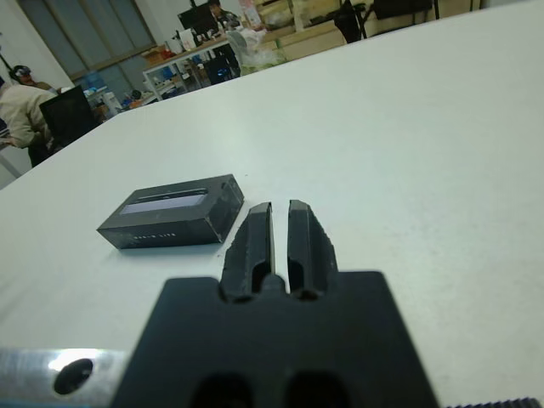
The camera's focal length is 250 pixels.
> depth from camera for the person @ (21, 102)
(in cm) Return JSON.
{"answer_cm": 157.0}
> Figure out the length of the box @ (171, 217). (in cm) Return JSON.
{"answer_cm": 12.3}
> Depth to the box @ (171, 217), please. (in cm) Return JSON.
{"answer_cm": 18.7}
